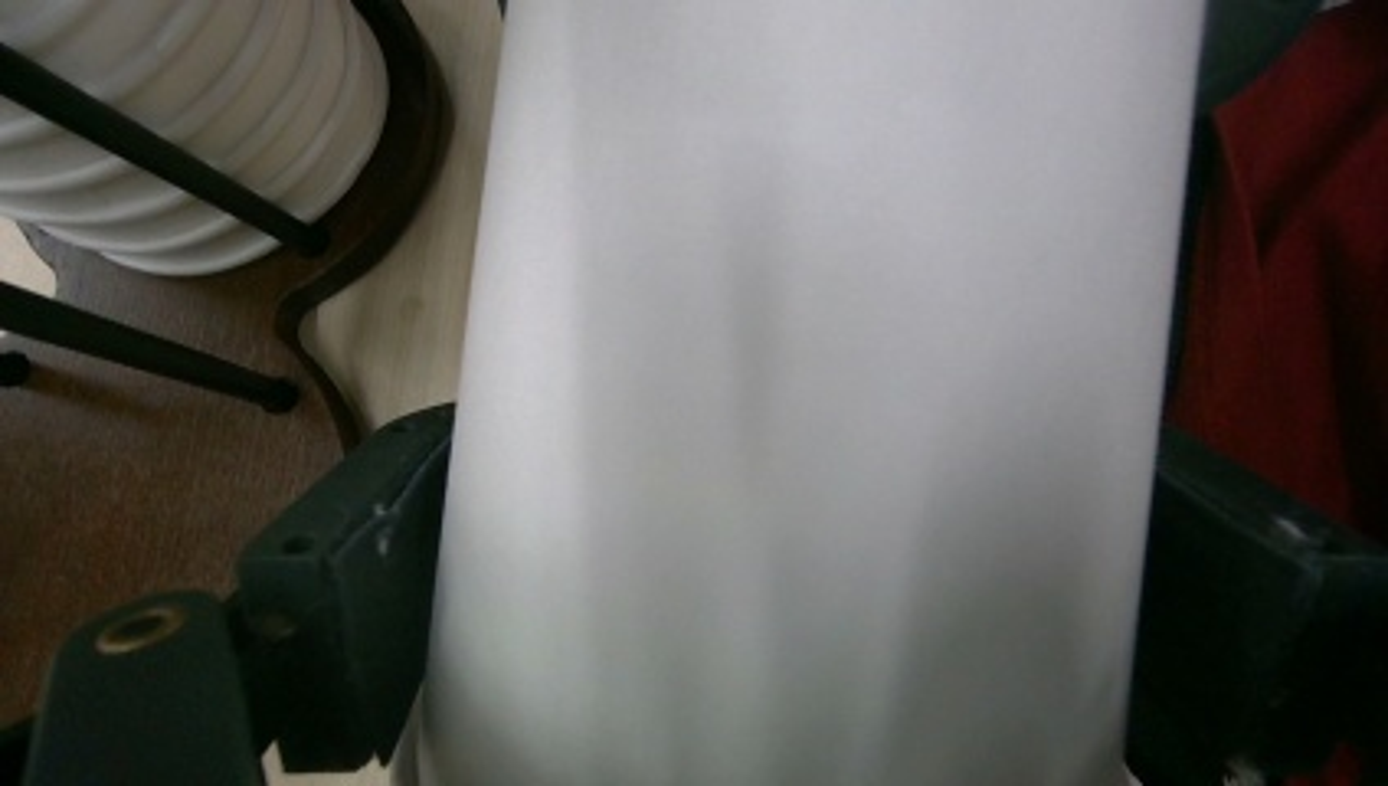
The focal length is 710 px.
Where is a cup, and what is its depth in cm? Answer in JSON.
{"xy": [820, 329], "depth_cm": 5.4}
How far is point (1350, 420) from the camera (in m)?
0.20
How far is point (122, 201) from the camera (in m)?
0.14
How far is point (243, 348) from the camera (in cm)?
16.6
